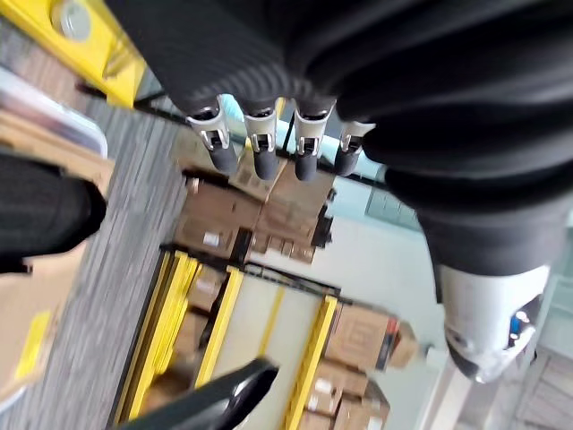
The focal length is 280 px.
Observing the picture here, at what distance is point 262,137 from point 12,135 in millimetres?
353

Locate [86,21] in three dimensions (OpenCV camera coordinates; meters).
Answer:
(-0.492, -0.508, 0.659)

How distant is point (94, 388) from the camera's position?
1690 mm

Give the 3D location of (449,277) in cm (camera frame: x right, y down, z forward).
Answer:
(4.4, 1.2, 7.8)

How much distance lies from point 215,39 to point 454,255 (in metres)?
0.080

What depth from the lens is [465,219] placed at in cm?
6.2

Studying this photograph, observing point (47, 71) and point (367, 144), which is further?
point (47, 71)

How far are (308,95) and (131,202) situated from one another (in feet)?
5.332

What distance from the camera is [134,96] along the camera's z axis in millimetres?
932

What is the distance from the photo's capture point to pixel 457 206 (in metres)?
0.062

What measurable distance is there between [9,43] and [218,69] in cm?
106.0

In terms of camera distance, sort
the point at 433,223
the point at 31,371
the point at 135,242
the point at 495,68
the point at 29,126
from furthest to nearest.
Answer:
the point at 135,242 > the point at 31,371 > the point at 29,126 > the point at 433,223 > the point at 495,68

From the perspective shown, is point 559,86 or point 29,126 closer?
point 559,86

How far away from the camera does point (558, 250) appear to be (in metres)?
0.066

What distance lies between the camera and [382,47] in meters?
0.051

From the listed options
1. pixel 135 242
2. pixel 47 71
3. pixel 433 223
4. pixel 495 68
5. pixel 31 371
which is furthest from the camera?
pixel 135 242

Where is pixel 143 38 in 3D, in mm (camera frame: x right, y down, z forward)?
(-38, -50, 71)

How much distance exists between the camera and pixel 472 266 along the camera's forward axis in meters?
0.070

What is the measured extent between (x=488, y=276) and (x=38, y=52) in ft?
3.906

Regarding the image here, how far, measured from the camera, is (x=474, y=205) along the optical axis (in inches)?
2.36

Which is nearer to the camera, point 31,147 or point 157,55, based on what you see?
point 157,55

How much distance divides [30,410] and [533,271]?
1827mm

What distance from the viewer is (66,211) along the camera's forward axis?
0.419m
